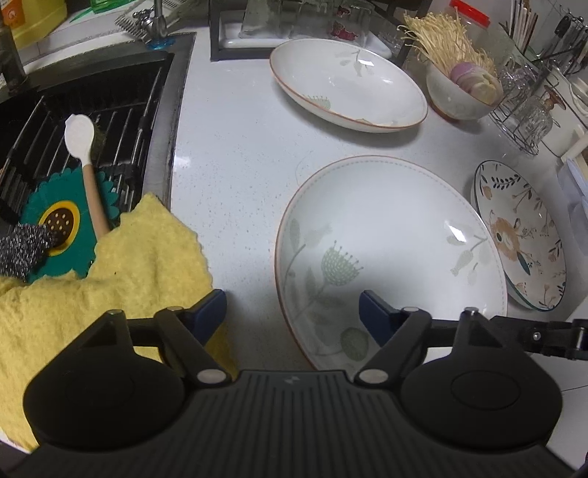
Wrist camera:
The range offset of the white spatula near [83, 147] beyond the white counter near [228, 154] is four centimetres.
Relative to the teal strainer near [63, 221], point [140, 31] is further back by five centimetres.
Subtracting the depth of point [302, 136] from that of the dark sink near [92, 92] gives four centimetres.
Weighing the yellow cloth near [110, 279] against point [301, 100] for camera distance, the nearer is the yellow cloth near [110, 279].
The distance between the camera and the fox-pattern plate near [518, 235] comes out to twenty-four centimetres.
